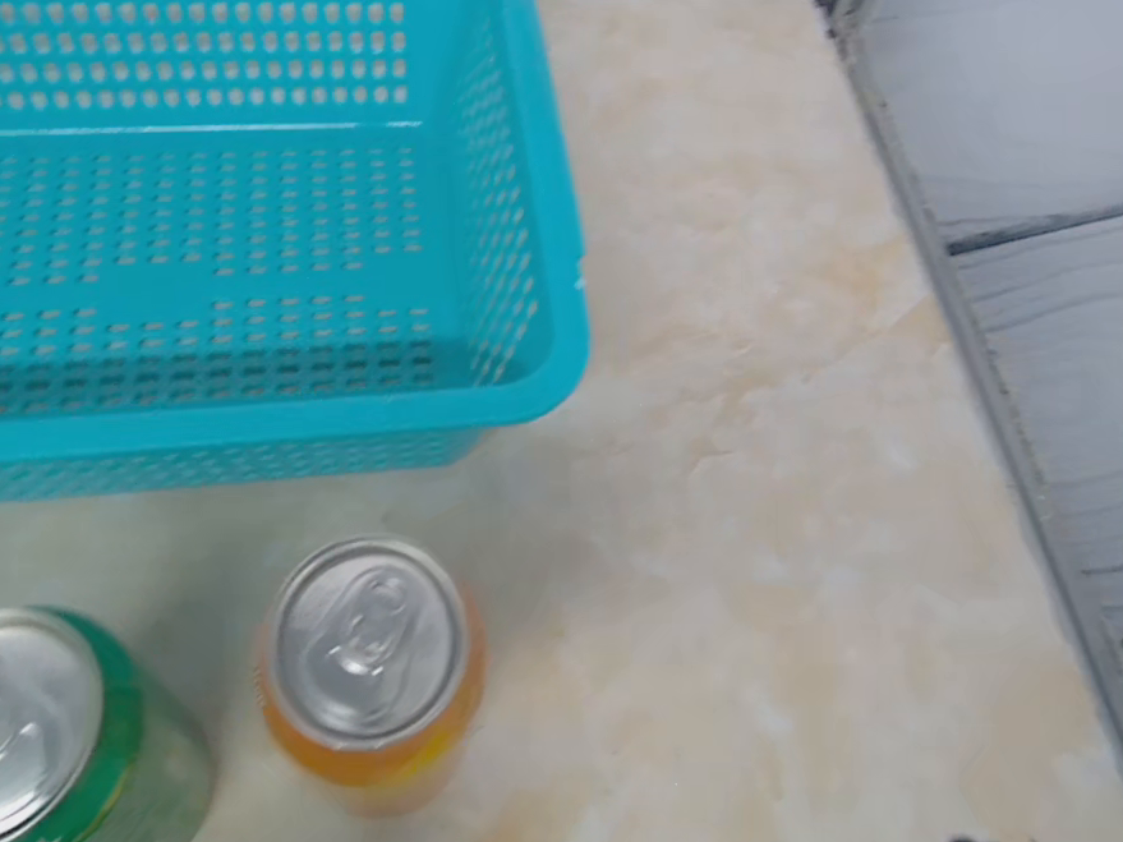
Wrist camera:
Question: Would denying that the green can at pixel (26,755) is to the right of the orange can at pixel (374,654) be a mistake?
Answer: no

Question: Would the orange can at pixel (374,654) be on the right or left hand side of a person facing the camera head-on?
Answer: right

